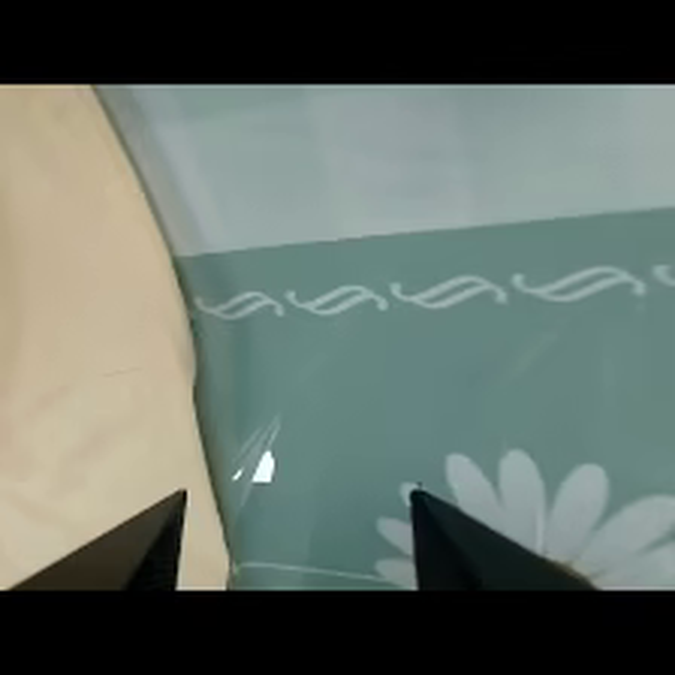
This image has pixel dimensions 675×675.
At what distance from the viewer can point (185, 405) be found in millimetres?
284

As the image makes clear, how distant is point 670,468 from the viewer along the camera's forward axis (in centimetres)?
22.1

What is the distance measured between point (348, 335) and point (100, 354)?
0.357ft

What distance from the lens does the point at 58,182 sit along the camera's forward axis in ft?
0.82

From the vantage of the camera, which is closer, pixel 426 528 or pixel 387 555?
pixel 426 528

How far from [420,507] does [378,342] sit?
71mm

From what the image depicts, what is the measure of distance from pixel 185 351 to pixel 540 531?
0.489ft

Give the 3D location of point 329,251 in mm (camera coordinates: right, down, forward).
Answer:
(12, -41, 227)

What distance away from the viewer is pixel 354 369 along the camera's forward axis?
24.6cm

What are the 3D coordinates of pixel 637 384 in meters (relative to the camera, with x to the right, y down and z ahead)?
(0.105, 0.003, 0.212)

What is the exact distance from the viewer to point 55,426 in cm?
31.8

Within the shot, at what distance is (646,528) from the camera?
235 millimetres

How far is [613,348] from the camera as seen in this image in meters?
0.21

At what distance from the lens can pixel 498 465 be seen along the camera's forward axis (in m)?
0.24

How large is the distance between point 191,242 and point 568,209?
0.12 meters

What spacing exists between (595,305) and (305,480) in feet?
0.43

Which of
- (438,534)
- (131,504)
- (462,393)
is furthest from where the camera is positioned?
(131,504)

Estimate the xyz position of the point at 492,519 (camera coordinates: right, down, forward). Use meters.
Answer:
(0.074, 0.054, 0.256)

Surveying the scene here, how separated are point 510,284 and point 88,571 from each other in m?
0.15

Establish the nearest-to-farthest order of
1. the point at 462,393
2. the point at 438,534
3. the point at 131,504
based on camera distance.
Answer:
the point at 438,534
the point at 462,393
the point at 131,504

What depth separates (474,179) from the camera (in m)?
0.20

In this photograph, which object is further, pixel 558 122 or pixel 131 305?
pixel 131 305

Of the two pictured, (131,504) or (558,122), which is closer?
(558,122)
